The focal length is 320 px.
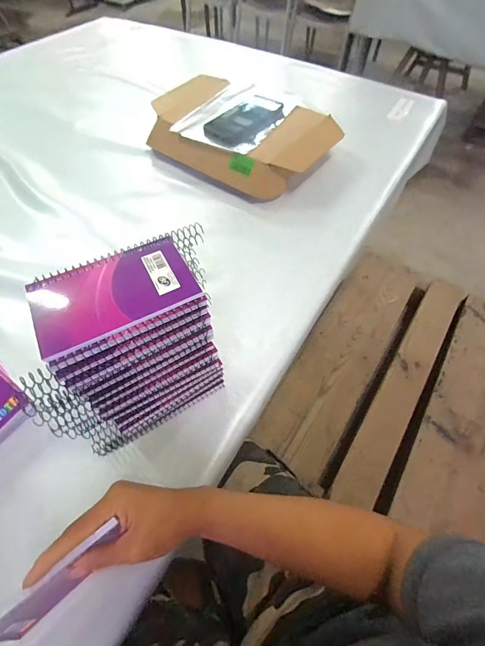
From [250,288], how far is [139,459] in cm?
29.0

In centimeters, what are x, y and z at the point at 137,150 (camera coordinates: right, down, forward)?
(-23.5, -38.8, 71.7)

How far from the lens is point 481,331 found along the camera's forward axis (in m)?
1.199

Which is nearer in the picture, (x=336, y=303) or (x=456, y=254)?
(x=336, y=303)

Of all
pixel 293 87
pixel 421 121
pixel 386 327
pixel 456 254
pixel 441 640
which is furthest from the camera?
pixel 456 254

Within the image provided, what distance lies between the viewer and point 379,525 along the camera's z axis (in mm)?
303

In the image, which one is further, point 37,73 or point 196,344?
point 37,73

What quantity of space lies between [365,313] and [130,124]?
985 millimetres

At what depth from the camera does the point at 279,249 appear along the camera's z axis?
0.568m

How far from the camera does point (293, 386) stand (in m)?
1.065

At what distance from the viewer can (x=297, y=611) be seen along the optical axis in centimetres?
37.5

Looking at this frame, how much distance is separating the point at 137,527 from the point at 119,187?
2.042 feet

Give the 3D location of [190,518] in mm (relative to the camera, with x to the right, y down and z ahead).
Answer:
(-48, 183, 299)

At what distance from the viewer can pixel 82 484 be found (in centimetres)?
34.7

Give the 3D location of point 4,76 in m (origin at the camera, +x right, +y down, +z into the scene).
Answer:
(-0.623, -0.647, 0.839)

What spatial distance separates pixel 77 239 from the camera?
1.963 feet

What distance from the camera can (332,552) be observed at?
0.289m

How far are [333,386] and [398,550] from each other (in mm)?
820

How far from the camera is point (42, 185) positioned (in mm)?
658

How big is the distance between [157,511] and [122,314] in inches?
7.16

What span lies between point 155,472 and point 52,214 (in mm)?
528

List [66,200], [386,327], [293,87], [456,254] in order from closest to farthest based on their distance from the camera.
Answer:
[66,200] → [293,87] → [386,327] → [456,254]
